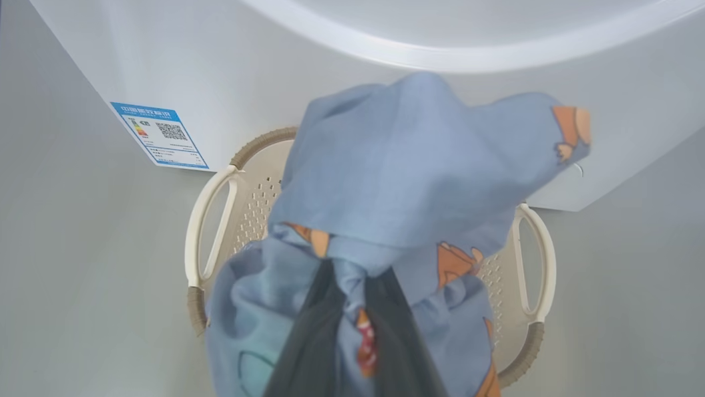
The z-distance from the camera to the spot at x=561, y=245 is 17.6 in.
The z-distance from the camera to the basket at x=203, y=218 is 10.4 in.
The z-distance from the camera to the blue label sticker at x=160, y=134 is 14.5 in.
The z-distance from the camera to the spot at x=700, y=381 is 14.8 in.
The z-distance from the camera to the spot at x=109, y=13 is 9.4 in.
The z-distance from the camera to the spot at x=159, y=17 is 9.4 in.
